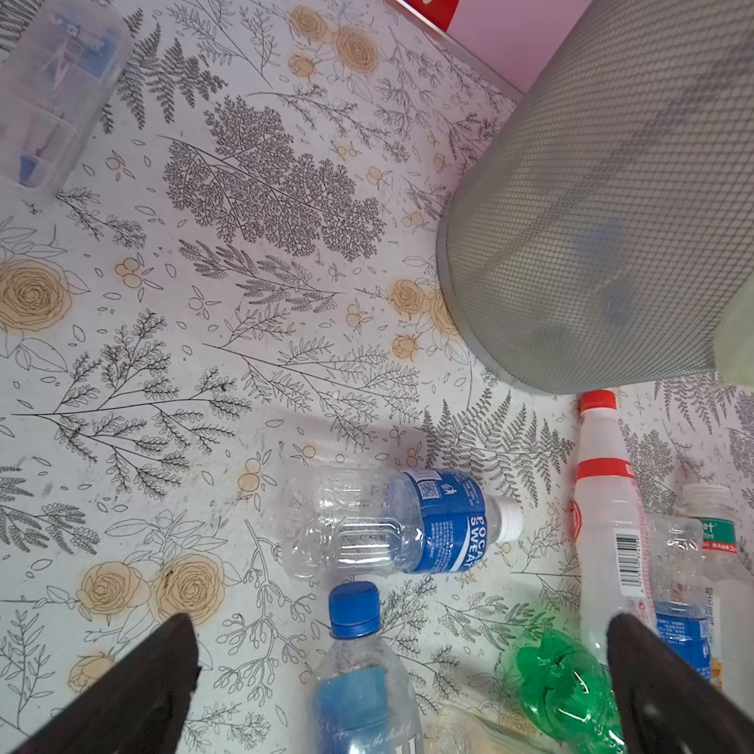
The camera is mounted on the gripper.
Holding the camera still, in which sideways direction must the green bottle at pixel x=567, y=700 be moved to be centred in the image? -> left
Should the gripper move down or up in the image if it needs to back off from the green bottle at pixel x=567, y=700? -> up
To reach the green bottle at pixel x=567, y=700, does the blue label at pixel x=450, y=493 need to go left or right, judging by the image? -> right
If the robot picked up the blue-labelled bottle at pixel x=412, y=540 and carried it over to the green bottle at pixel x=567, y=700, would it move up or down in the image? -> down
